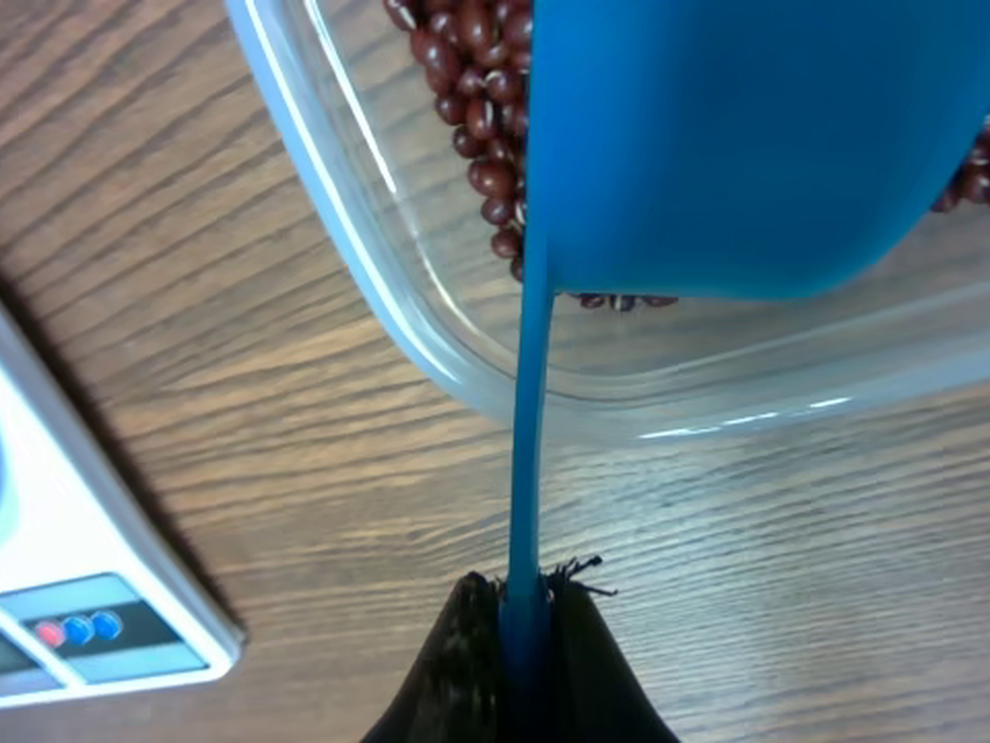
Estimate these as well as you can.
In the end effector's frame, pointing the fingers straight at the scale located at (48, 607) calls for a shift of 0.178 metres to the left and 0.106 metres down.
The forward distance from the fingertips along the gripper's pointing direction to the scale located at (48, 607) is 0.108 metres.
